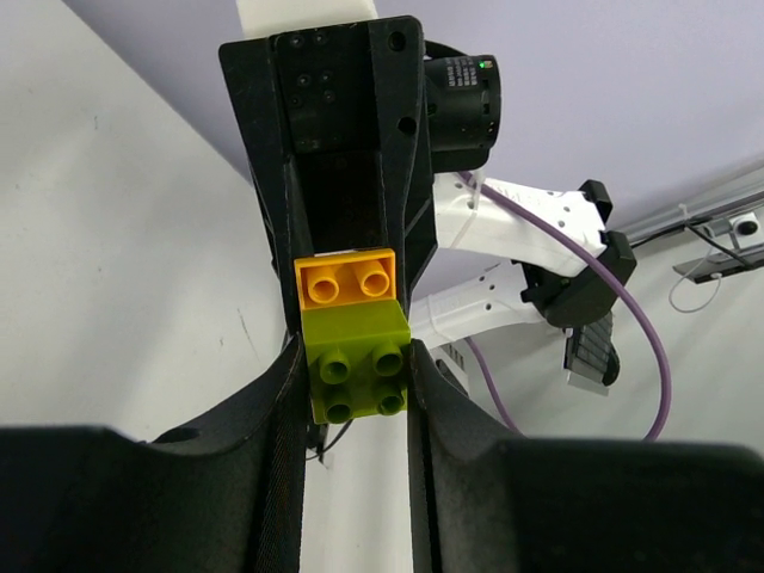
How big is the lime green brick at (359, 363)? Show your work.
Physical span ≈ 3.3 cm
Edges: (353, 305), (366, 414)
Apparent span = √((366 - 353)² + (414 - 305)²) = 110 px
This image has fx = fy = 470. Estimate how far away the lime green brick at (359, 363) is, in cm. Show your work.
Distance from the camera = focal length × physical span / apparent span = 470 × 3.3 / 110 = 14.1 cm
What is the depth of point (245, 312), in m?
0.613
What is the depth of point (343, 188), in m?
0.220
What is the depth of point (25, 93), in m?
0.460
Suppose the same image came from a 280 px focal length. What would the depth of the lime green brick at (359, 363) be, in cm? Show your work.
Distance from the camera = focal length × physical span / apparent span = 280 × 3.3 / 110 = 8.4 cm
